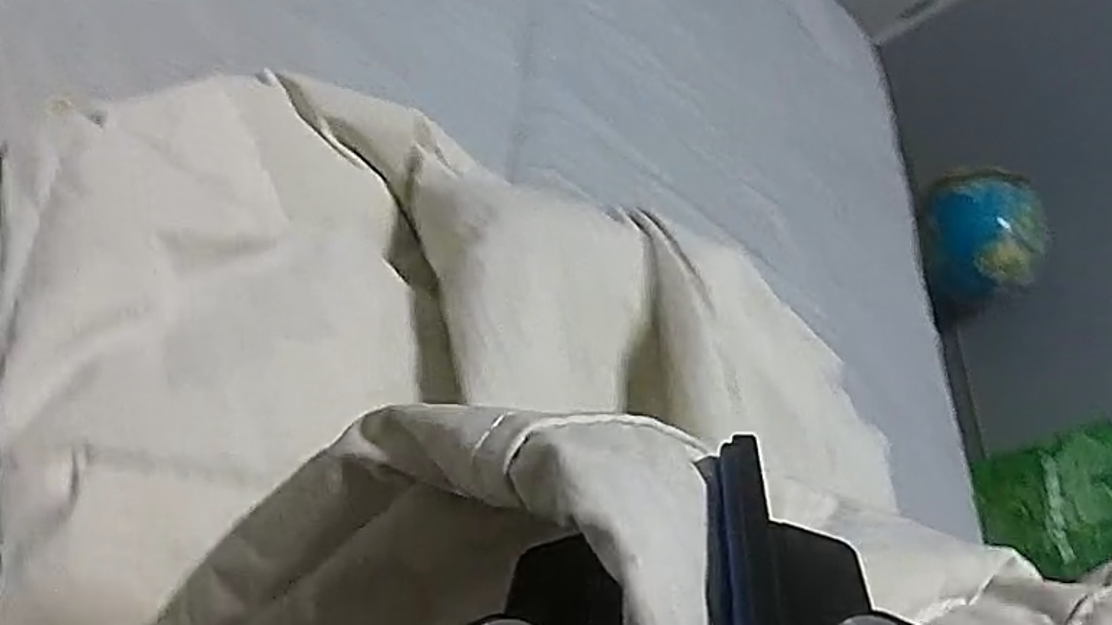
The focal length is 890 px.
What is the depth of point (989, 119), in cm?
235.3
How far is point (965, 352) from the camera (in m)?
2.164
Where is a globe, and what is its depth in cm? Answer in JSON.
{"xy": [981, 221], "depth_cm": 176.5}
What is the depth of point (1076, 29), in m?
2.251
